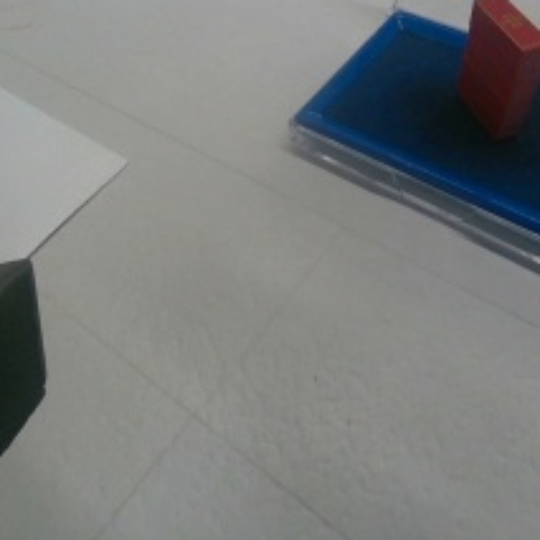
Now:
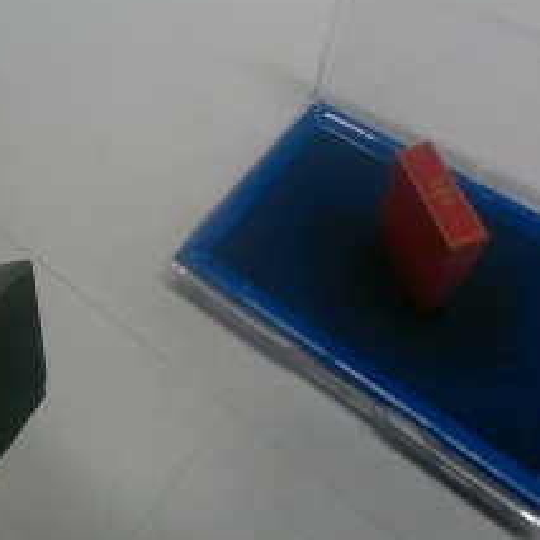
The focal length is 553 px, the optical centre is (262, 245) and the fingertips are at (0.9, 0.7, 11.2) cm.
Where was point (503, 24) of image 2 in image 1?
out of view
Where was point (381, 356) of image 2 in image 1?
[467, 169]
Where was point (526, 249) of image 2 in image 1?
out of view
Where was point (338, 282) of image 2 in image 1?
[426, 125]
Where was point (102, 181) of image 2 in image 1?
[223, 84]
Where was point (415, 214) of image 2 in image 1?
[489, 45]
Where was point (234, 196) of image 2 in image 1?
[338, 74]
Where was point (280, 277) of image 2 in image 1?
[379, 124]
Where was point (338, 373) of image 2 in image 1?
[432, 184]
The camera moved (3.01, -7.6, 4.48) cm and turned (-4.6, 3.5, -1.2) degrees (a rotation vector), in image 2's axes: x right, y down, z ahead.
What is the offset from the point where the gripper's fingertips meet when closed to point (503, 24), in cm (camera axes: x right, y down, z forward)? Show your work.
Match in image 1: out of view, so can't triangulate
Depth ≈ 24.6 cm
Right of the camera = (x − centre x) × depth / focal length = (503 − 262) × 24.6 / 553 = 10.7 cm
Down from the camera = (y − centre y) × depth / focal length = (24 − 245) × 24.6 / 553 = -9.8 cm
From the fingertips = (right, down, depth) − fingertips = (10.7, -9.8, 24.6) − (0.9, 0.7, 11.2) = (9.8, -10.5, 13.4) cm
Between the fingers? no
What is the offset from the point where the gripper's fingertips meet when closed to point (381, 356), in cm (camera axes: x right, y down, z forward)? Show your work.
Match in image 1: (467, 169)
Lens distortion: small
Corrected for the turn = (467, 169) rotated by (4.6, -3.5, 1.2) degrees = (434, 129)
Shift in y = 129 − 356 = -227 px
Pixels from centre = 129 − 245 = -116 px
Depth = (focal length × move down − pixels from centre × move ahead) / shift = (553 × (-7.6) − (-116) × 4.48) / (-227) = (-4202.8 − (-519.68)) / (-227) = -3683.12 / (-227) = 16.2 cm
Right of the camera = (x − centre x) × depth / focal length = (381 − 262) × 16.2 / 553 = 3.5 cm
Down from the camera = (y − centre y) × depth / focal length = (356 − 245) × 16.2 / 553 = 3.3 cm
From the fingertips = (right, down, depth) − fingertips = (3.5, 3.3, 16.2) − (0.9, 0.7, 11.2) = (2.6, 2.6, 5.0) cm
Between the fingers? no
